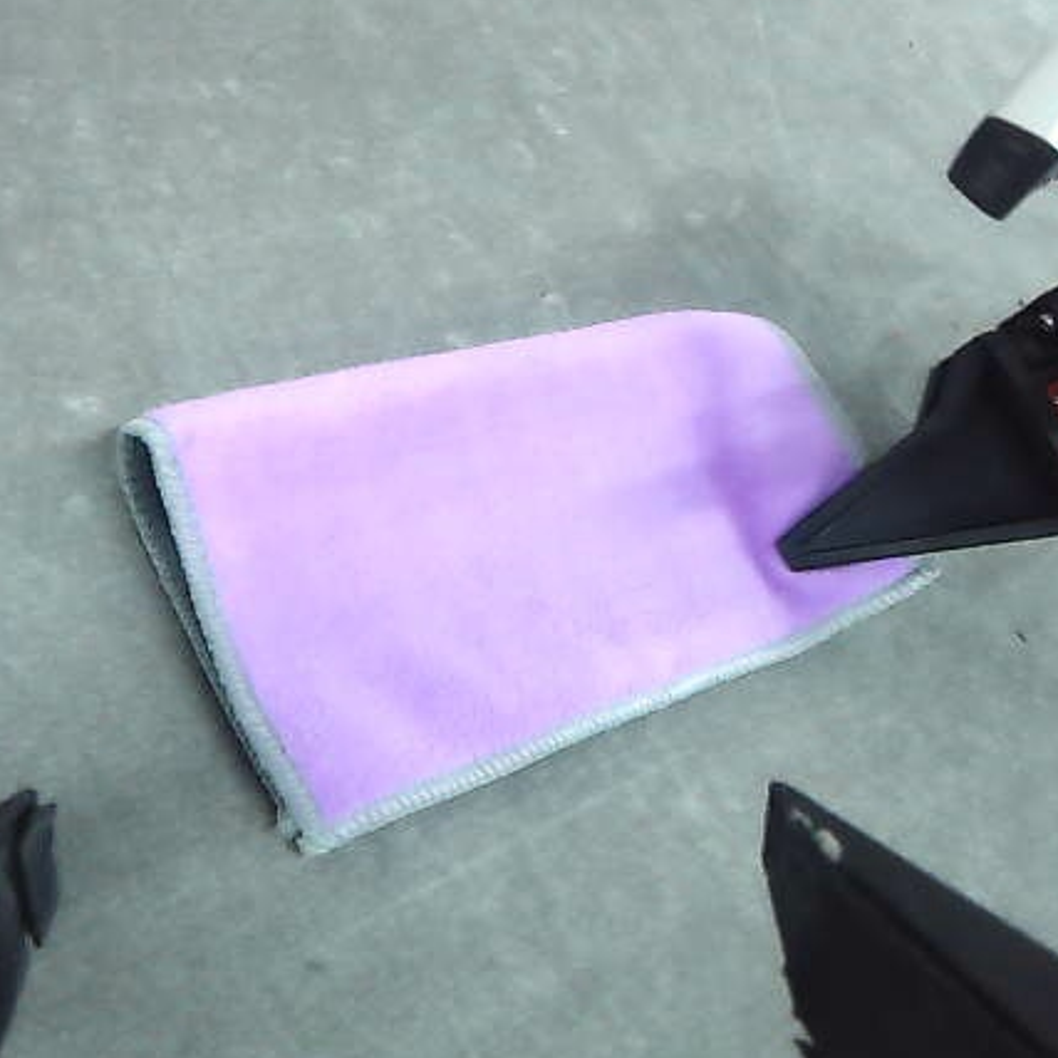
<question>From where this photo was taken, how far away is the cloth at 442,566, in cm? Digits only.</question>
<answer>31.7</answer>
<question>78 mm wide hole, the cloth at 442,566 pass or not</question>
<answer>no</answer>
